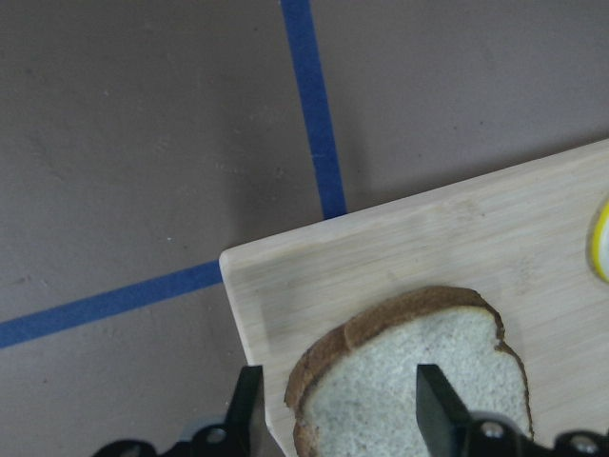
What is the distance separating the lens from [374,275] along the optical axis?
0.566 ft

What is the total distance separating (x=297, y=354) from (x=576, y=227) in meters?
0.130

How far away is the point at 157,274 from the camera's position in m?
0.165

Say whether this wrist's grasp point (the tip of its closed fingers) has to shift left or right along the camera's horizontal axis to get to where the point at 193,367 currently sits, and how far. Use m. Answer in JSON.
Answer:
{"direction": "left", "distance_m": 0.058}

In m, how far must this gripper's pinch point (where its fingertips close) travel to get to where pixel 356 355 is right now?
0.014

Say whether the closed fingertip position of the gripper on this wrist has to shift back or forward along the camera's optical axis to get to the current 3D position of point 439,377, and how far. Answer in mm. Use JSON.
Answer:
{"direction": "back", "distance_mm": 18}

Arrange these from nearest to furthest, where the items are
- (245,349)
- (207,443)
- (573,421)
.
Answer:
(207,443) < (245,349) < (573,421)

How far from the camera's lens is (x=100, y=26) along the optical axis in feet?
0.445

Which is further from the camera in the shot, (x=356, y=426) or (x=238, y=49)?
(x=356, y=426)

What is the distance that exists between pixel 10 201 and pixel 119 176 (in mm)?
35

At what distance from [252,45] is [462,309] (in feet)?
0.407

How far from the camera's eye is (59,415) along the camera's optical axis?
0.568 feet

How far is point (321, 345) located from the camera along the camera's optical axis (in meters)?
0.173

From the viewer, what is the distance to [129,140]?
14.8 cm

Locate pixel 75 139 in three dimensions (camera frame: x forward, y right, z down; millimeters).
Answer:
(144, -75, -29)

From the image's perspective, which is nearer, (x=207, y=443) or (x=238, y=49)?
(x=207, y=443)

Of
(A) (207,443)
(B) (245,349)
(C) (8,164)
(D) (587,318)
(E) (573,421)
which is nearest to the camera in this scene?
(A) (207,443)

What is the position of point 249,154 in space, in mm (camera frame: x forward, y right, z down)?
(160, -20, -27)

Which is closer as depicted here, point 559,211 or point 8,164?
point 8,164

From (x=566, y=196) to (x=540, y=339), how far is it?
69 millimetres

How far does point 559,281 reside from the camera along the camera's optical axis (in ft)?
0.646

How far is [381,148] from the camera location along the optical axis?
0.562ft

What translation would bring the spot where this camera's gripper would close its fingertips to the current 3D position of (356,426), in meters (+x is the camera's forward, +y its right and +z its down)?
(0.021, 0.009, 0.023)

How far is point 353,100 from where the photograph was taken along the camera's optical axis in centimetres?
16.3

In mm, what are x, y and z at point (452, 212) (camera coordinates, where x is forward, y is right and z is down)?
(172, 57, -6)

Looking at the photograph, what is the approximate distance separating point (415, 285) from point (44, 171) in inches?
5.54

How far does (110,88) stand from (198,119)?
29mm
